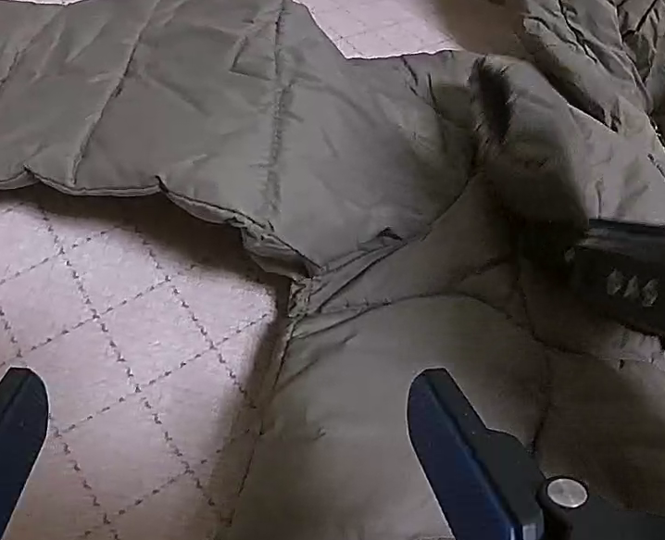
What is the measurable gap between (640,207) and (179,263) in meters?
0.233

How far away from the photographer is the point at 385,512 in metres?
0.158

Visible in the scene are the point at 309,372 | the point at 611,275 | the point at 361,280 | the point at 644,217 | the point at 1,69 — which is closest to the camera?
the point at 611,275

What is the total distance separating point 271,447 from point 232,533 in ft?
0.096

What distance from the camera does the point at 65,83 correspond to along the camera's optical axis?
0.223m

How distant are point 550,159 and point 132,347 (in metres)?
0.186

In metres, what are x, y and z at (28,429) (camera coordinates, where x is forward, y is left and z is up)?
(0.092, 0.055, -0.031)

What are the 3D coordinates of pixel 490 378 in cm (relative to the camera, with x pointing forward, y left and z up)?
(19.8, -5.8, -3.9)

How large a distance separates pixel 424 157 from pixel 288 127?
3.13 inches

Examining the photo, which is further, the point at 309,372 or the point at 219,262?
the point at 219,262

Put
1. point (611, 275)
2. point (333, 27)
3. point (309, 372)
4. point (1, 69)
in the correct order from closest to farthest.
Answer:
point (611, 275), point (309, 372), point (1, 69), point (333, 27)

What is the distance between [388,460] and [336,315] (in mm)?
57

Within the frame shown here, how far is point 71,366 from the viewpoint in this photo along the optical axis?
19.0 centimetres

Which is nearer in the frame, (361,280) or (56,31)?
(361,280)

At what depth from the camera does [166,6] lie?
0.267 metres

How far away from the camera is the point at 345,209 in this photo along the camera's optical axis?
0.203 meters

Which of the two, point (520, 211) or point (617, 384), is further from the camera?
point (520, 211)

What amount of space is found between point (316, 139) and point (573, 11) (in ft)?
0.893

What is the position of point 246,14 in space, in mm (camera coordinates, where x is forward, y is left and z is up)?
(249, 38, 121)

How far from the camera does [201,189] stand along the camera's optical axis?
0.582 feet

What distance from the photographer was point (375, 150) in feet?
0.726

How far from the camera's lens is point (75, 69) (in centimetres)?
23.0

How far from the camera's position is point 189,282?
227 mm
